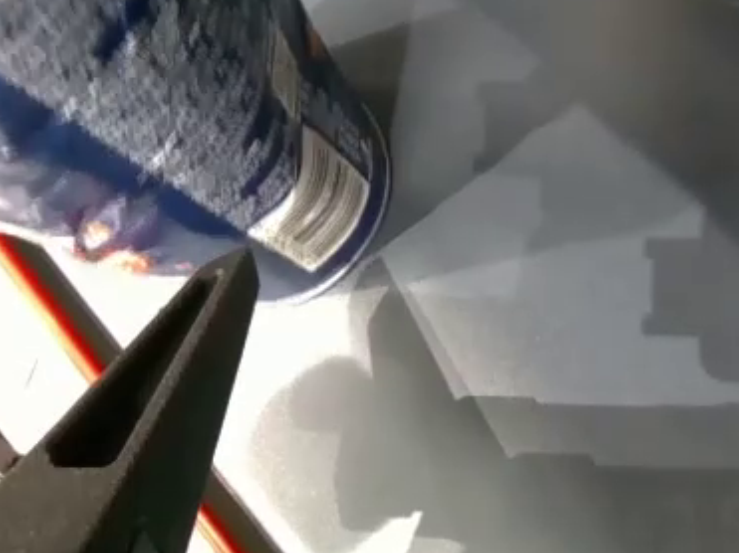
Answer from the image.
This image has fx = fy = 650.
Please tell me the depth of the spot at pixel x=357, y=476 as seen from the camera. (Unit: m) The spot at pixel x=357, y=476 sits about 0.175 metres away.
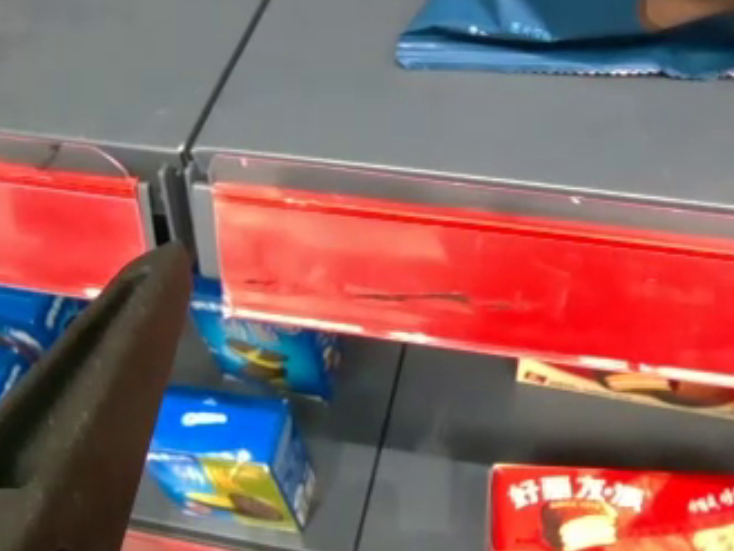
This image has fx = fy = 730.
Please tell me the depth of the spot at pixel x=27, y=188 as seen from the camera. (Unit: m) The spot at pixel x=27, y=188 sits about 0.220 metres away.
